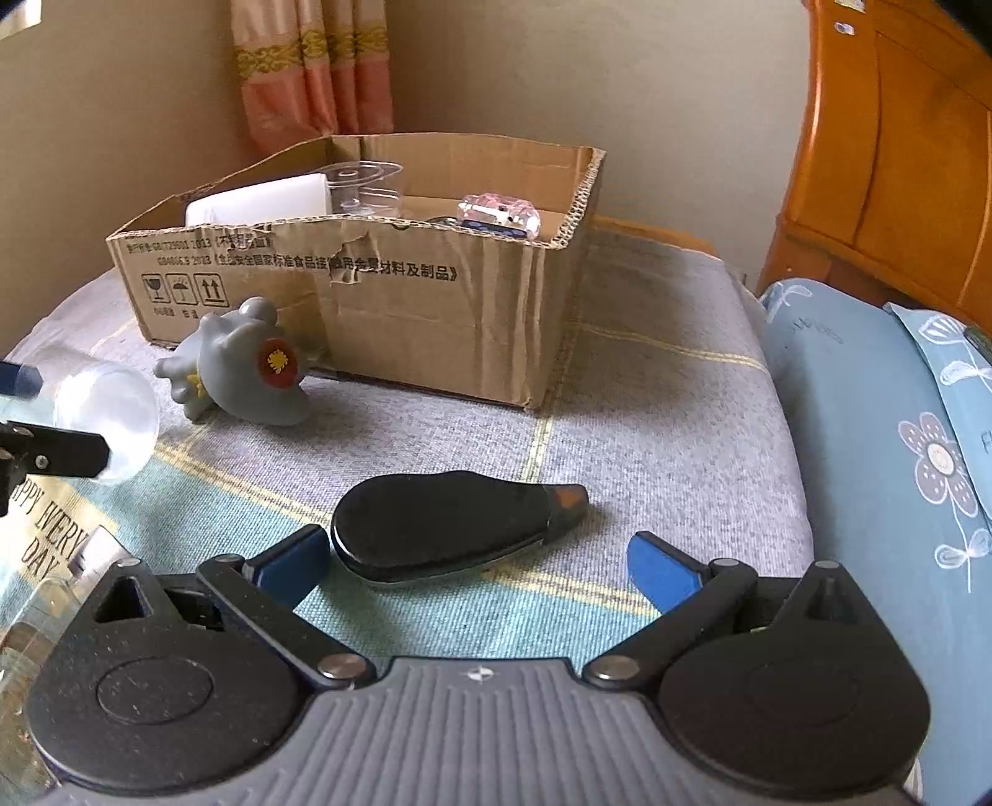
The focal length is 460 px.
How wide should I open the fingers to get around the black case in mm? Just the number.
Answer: 31
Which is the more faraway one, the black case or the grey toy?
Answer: grey toy
